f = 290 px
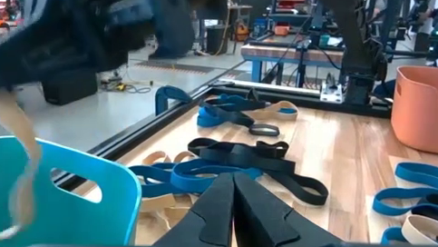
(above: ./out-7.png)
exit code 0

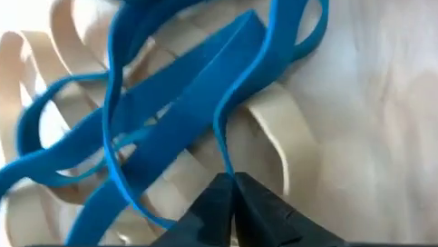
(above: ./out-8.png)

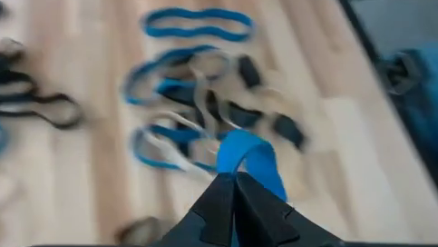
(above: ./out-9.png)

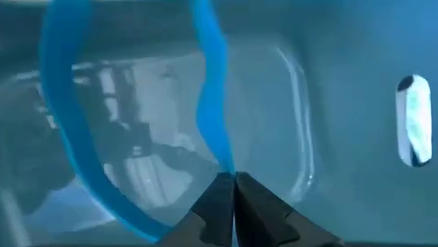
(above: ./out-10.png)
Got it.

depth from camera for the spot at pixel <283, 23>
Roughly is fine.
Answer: About 22cm from the camera.
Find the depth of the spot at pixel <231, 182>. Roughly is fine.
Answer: It's 9cm away.
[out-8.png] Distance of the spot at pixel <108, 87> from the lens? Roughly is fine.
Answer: 12cm or so.
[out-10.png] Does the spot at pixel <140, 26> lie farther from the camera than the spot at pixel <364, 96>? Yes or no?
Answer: No
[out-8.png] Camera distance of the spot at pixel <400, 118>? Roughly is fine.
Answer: 11cm.
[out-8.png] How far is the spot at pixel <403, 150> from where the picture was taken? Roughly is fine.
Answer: Somewhere near 11cm.
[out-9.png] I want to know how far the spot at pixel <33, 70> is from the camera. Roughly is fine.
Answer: About 38cm.
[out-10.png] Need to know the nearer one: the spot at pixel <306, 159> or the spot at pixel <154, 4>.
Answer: The spot at pixel <154, 4> is closer to the camera.
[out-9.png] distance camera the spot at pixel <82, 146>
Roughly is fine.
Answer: Estimated at 34cm.
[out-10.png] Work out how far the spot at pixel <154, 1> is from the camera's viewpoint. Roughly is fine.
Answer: I'd estimate 14cm.
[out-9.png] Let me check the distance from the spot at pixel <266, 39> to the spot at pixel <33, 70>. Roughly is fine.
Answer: roughly 32cm
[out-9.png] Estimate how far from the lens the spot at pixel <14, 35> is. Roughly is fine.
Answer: I'd say 40cm.
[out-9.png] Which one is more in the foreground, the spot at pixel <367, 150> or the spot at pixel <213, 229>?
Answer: The spot at pixel <213, 229> sits closer.
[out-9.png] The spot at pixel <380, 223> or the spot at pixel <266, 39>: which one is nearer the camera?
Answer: The spot at pixel <380, 223> sits closer.
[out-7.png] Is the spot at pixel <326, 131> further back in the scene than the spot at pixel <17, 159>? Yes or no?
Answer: Yes
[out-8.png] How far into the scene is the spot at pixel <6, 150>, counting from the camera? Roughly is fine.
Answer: The depth is 14cm.
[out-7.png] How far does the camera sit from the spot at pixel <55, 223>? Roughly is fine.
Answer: Close to 27cm.
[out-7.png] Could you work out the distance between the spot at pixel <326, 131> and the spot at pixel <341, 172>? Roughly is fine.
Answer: Roughly 16cm in a straight line.
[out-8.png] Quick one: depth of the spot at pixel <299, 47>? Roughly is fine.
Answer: Somewhere near 12cm.
